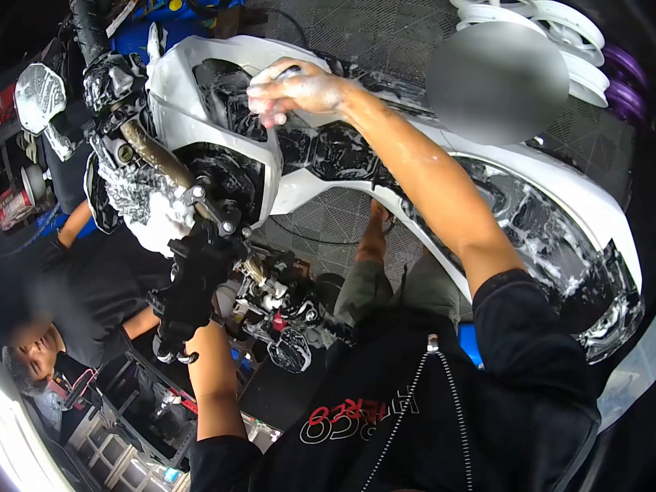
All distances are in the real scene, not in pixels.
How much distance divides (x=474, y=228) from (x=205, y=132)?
35.8 cm

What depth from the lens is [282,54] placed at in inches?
17.54

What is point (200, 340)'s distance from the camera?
33.2 cm

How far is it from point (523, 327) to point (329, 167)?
0.563 m

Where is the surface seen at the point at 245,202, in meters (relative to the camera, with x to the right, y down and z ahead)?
(-0.116, -0.062, 0.339)

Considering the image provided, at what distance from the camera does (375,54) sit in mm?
927

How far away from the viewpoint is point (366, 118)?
27.3 cm

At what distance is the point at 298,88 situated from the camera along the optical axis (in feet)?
0.765

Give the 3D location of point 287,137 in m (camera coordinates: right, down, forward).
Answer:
(-0.096, -0.259, 0.561)

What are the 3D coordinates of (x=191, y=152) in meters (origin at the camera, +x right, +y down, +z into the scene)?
(-0.223, -0.153, 0.351)

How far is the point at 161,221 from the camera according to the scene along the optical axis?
0.268 meters

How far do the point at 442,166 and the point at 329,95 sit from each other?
154 millimetres

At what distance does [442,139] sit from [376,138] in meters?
0.354

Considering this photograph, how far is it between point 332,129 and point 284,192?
8.56 inches

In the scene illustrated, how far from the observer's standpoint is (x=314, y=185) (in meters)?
0.671

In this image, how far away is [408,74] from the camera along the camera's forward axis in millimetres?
929

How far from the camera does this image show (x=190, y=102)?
0.267m

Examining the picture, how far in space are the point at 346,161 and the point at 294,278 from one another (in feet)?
1.227
